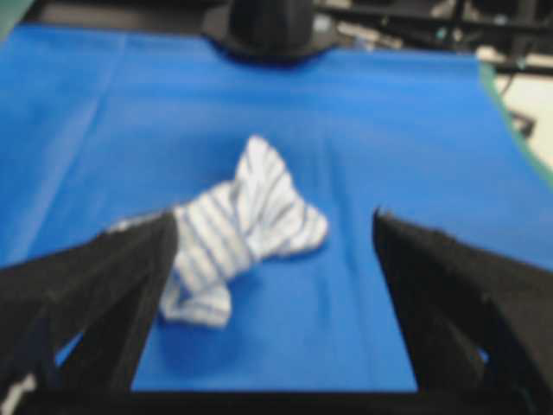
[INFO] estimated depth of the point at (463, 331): 4.1 in
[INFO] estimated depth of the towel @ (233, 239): 16.3 in
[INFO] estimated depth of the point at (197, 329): 16.7 in
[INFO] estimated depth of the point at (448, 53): 35.2 in
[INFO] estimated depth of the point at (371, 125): 26.7 in
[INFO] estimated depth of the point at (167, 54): 30.9 in
